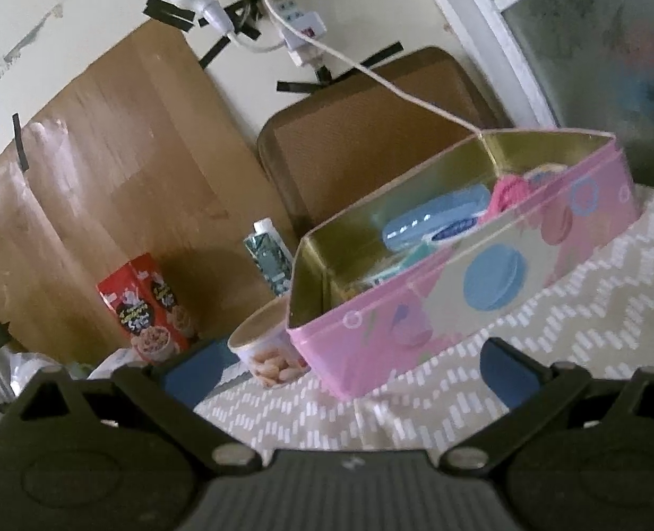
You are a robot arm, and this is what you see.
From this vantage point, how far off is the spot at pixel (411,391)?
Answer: About 0.244 meters.
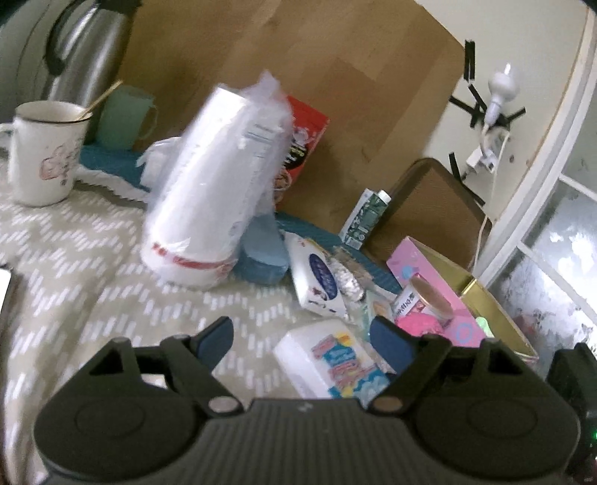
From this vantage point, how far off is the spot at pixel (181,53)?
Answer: About 0.356 meters.
